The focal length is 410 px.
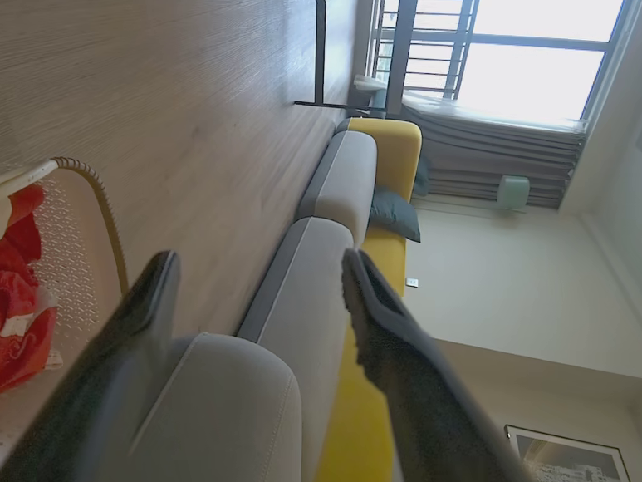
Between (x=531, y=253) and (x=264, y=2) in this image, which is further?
(x=531, y=253)

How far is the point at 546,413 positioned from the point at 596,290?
40.66 inches

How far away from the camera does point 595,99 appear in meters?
3.479

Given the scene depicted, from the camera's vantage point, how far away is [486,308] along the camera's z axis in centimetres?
292.7

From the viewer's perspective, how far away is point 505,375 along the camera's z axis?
2.787 metres

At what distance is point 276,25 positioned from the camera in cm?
137.8

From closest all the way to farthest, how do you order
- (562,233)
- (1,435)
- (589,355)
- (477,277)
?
(1,435)
(589,355)
(477,277)
(562,233)

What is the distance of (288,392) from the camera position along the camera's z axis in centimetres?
77.7

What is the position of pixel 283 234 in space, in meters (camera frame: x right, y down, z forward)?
(-0.183, -0.031, 1.935)

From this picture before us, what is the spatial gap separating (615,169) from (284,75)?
332.5 centimetres

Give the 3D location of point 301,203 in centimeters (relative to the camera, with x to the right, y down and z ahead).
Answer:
(-10.6, -20.1, 214.3)

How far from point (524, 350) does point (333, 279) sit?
1.662m

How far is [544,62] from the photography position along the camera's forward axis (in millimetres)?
3492

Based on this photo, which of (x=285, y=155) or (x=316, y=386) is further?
(x=285, y=155)

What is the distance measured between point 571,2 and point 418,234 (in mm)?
2227

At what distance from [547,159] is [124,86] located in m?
3.864

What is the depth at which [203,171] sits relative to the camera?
100.3cm

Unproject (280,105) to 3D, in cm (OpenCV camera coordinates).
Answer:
(-16.2, -53.3, 156.4)

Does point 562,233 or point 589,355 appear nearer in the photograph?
point 589,355

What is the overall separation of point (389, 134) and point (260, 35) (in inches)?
74.14

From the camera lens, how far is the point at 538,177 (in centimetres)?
382.3

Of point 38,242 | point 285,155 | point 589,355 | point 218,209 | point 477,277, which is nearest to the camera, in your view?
point 38,242

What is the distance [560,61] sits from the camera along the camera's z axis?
3.475 metres
